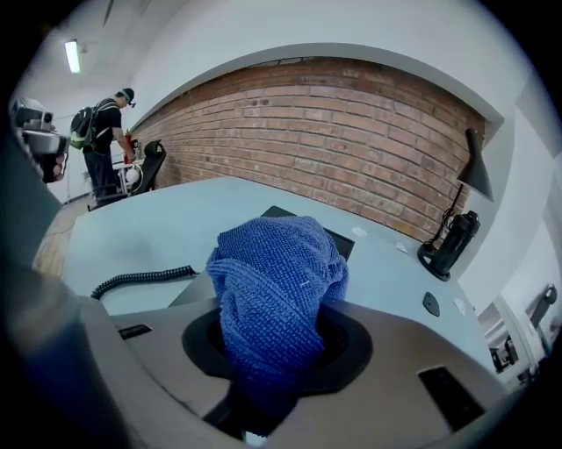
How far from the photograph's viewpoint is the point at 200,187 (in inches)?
21.41

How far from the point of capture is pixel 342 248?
137 mm

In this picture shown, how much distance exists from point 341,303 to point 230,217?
340mm

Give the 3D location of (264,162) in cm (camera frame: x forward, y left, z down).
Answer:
(68.0, 8.7, -33.5)

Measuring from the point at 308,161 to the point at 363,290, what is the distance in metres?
0.557

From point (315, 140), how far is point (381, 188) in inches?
13.92

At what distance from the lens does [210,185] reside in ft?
1.917

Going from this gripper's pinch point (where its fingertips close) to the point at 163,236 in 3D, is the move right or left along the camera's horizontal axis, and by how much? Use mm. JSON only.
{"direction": "left", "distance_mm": 253}

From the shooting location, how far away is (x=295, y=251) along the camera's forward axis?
83 mm

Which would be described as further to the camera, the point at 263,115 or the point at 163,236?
the point at 263,115

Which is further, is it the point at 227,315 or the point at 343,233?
the point at 343,233

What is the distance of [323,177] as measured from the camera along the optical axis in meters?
0.572

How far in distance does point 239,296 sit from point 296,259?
4.0 centimetres

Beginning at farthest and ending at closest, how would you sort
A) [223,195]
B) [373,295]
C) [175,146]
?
[175,146] → [223,195] → [373,295]

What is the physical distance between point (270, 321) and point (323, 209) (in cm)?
52.7

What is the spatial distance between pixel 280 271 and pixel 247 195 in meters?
0.501

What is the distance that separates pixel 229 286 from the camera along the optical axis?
0.073 meters

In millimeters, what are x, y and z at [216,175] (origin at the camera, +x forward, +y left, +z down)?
(885, 472, -354)

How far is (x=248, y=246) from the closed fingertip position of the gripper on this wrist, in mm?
46

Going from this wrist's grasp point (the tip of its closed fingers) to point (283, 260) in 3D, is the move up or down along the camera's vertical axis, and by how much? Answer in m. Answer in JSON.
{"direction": "up", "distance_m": 0.031}

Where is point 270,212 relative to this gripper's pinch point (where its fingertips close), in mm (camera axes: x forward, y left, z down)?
(69, 7, -68)

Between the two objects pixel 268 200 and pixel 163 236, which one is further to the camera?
pixel 268 200

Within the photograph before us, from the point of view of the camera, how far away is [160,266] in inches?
6.91

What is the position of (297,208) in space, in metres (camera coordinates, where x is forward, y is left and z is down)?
(0.496, -0.062, -0.060)

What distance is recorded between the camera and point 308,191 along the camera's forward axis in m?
0.629

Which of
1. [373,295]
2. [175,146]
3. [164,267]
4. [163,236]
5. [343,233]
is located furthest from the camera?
[175,146]

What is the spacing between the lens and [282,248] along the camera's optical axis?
3.25 inches
